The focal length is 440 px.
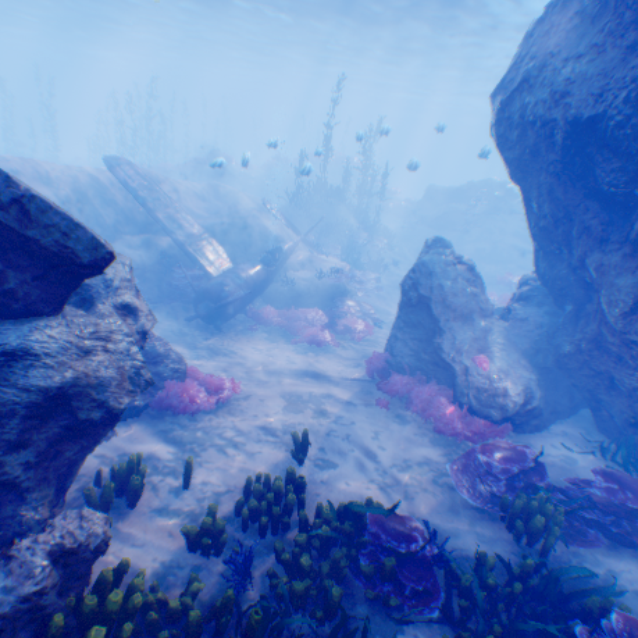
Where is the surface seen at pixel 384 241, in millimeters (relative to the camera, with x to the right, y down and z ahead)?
(4012, -4717, 27988)

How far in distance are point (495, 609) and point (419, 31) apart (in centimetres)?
3368

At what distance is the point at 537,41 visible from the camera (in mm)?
9875

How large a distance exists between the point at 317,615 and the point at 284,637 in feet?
1.58

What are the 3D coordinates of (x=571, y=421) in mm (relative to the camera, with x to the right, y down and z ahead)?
(6205, 2565, 10974)

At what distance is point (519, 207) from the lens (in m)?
31.3

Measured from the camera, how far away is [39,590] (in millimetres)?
3953

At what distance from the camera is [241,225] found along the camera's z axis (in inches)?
772

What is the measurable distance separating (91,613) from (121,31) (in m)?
54.7

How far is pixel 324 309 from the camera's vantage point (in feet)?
60.0

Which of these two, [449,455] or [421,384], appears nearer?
[449,455]

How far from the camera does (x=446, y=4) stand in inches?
963

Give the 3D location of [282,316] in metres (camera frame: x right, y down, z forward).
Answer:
(-1.35, -0.05, 16.37)

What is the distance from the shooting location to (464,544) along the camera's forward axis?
6.96m

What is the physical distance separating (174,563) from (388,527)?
297 cm

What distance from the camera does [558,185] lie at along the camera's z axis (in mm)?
9880

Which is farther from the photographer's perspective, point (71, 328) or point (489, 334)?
point (489, 334)

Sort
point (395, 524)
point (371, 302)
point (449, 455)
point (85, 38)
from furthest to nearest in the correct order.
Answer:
point (85, 38) > point (371, 302) > point (449, 455) > point (395, 524)

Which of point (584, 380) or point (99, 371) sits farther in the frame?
point (584, 380)

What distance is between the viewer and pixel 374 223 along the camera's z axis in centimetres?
3068

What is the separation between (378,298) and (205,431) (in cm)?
1589

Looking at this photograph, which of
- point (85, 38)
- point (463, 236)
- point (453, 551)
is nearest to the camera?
point (453, 551)

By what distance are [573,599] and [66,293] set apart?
7905 mm
